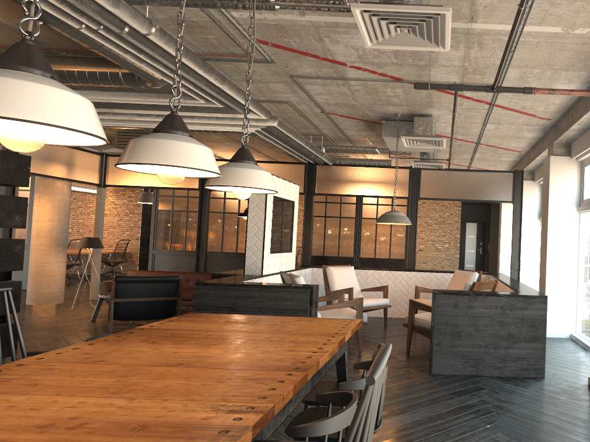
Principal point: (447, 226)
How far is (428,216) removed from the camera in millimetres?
13831

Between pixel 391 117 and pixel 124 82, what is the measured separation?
10.7ft

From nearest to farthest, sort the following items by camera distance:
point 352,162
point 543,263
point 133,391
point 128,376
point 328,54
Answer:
point 133,391 → point 128,376 → point 328,54 → point 543,263 → point 352,162

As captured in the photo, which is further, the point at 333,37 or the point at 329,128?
the point at 329,128

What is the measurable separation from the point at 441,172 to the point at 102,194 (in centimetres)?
636

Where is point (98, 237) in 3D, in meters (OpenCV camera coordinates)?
(-5.90, 0.21, 8.10)

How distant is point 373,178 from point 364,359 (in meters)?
4.53

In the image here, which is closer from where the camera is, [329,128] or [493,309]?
[493,309]

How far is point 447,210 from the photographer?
13.8 meters

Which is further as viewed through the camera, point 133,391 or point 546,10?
point 546,10

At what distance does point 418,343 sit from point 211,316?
11.5 feet

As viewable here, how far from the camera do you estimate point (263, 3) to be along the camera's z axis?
322 centimetres

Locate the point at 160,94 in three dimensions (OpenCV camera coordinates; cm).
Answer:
(-305, -140, 510)

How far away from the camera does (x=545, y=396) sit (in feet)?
13.8

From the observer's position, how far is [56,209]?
8182mm

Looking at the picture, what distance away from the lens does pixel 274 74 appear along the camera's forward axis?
17.3 feet

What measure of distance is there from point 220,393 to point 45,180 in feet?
29.5

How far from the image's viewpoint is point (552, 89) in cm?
445

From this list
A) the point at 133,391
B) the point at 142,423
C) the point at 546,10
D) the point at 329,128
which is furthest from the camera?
the point at 329,128

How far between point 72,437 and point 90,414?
18 centimetres

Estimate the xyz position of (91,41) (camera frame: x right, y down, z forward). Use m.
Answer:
(-2.76, -1.43, 3.71)

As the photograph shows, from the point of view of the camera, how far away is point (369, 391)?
104 centimetres

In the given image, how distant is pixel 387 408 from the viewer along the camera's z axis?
12.4ft
